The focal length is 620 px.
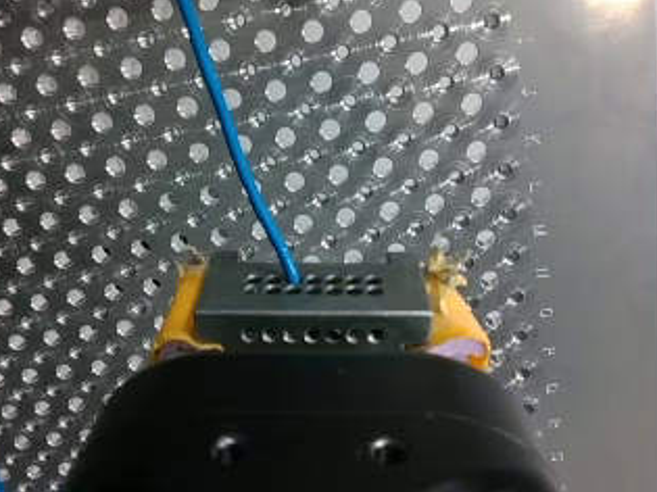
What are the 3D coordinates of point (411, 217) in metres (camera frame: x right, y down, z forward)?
(0.037, -0.013, 0.281)

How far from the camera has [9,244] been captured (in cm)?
30.2

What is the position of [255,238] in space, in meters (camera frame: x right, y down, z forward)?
(-0.034, -0.003, 0.291)

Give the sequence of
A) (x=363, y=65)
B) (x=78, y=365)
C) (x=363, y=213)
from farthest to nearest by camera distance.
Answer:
(x=78, y=365), (x=363, y=213), (x=363, y=65)

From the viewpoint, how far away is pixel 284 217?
28.6 cm

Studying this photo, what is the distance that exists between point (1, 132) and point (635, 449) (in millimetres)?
338

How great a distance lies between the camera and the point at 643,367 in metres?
0.297

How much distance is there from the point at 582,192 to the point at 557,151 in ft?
0.072

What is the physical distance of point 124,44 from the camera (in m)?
0.265

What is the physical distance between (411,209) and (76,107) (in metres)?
0.156

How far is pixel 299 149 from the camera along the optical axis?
275 millimetres

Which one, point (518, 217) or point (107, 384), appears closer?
point (518, 217)

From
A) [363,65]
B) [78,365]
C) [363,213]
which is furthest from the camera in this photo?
[78,365]

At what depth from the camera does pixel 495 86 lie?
0.850ft

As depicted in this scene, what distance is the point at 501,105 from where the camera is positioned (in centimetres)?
26.1

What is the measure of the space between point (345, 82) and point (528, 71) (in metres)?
0.074

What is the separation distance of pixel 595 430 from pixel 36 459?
0.979ft

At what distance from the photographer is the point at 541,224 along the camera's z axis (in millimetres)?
277

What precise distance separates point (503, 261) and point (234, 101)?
139mm

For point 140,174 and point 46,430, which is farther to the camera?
point 46,430

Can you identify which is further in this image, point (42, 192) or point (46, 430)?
point (46, 430)

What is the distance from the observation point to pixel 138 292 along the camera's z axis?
305 mm

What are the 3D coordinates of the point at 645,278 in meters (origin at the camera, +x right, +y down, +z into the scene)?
(0.141, 0.014, 0.282)
